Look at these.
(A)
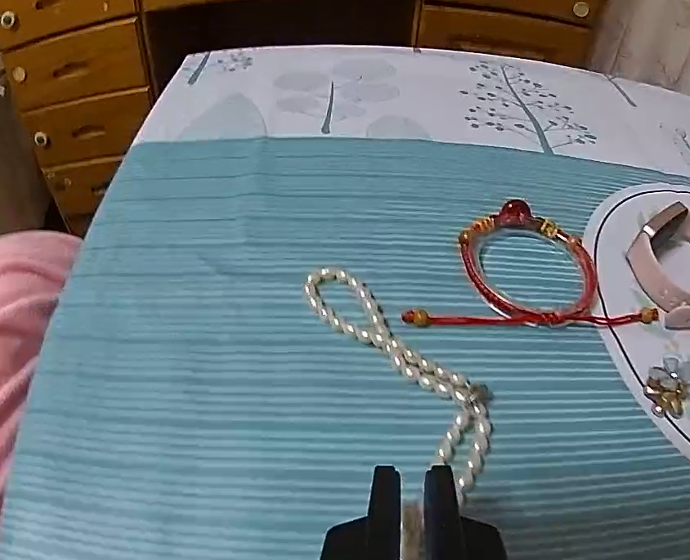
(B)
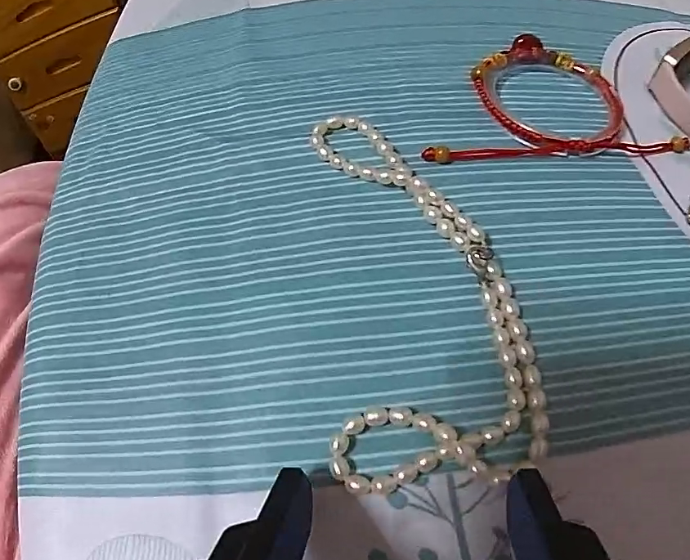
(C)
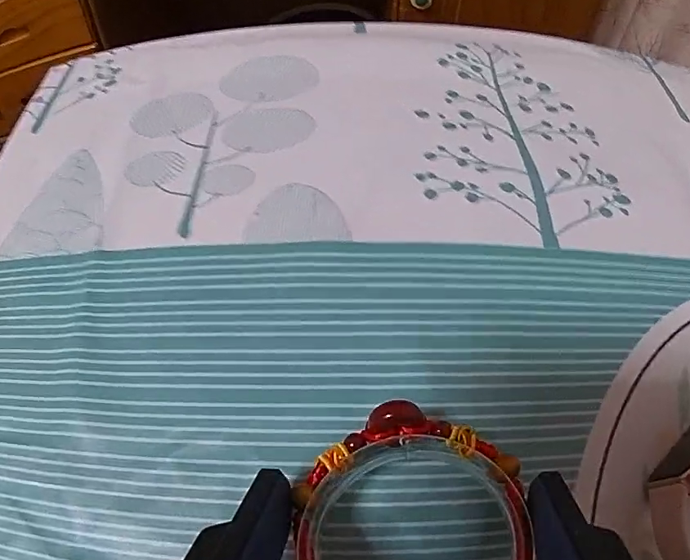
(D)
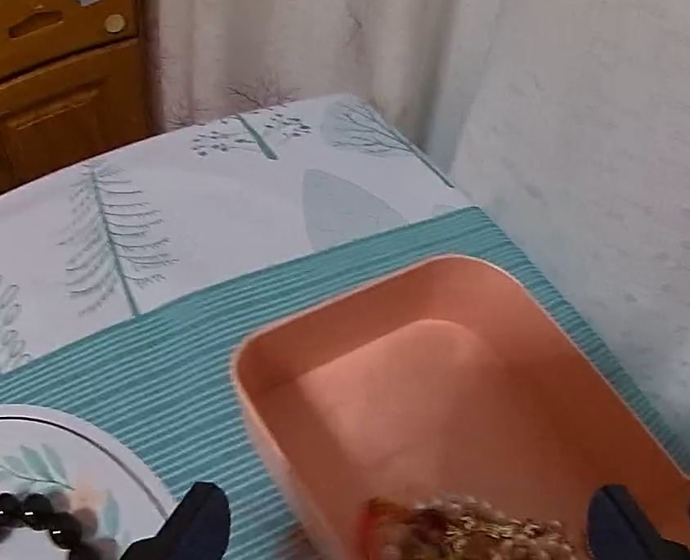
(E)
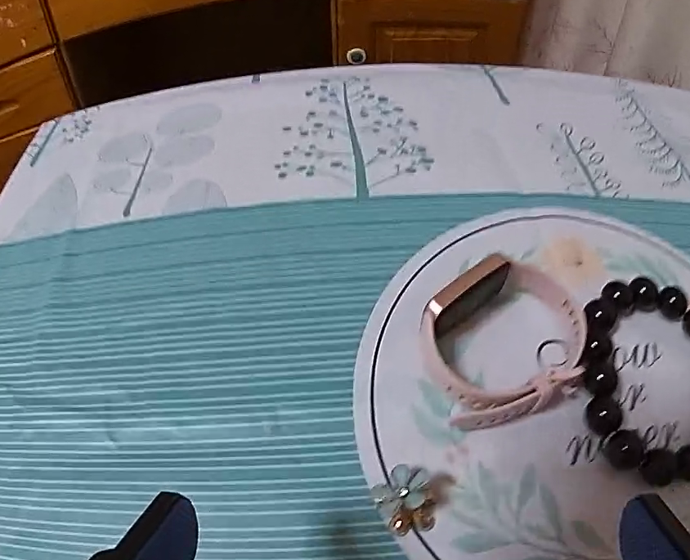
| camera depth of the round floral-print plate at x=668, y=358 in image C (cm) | 14.0 |
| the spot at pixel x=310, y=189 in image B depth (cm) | 16.9 |
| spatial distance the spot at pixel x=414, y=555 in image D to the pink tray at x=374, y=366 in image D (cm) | 8.8 |
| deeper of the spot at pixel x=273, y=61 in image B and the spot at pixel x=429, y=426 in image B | spot at pixel x=273, y=61 in image B |
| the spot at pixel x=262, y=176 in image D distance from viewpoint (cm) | 31.0 |
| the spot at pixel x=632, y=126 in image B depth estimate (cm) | 17.4 |
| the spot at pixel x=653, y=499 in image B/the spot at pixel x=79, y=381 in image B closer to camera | spot at pixel x=653, y=499 in image B |
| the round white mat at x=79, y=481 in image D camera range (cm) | 17.7 |
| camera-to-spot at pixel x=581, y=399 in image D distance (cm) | 19.4 |
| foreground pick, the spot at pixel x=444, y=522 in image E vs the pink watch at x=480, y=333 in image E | spot at pixel x=444, y=522 in image E |
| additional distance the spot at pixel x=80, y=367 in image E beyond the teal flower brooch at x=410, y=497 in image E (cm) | 4.0 |
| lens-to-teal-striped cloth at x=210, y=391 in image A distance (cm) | 16.8 |
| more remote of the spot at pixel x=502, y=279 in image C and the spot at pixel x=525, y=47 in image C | spot at pixel x=525, y=47 in image C |
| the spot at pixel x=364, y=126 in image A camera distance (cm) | 27.9 |
